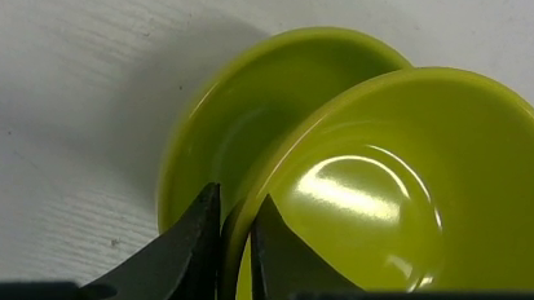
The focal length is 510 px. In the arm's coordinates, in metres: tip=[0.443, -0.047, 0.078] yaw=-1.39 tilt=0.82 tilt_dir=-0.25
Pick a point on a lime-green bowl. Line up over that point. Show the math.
Lime-green bowl: at (424, 181)
Going straight down, the gripper lands at: (170, 179)
Error right in the image ≈ 0.076 m
Error up in the image ≈ 0.005 m
Image right, in the arm's axes = (cos(yaw), sin(yaw)) = (cos(-1.39), sin(-1.39)) = (0.180, -0.984)
Image up, in the arm's axes = (-sin(yaw), cos(yaw)) = (0.984, 0.180)
Move = error right · image right + error up · image up = 0.076 · (0.180, -0.984) + 0.005 · (0.984, 0.180) = (0.019, -0.074) m
New position = tip + move = (0.443, -0.047) + (0.019, -0.074) = (0.462, -0.121) m
Length of the move = √(0.019² + (-0.074)²) = 0.076 m
Lined up already (within 0.02 m)? 0.076 ≥ 0.02, so no
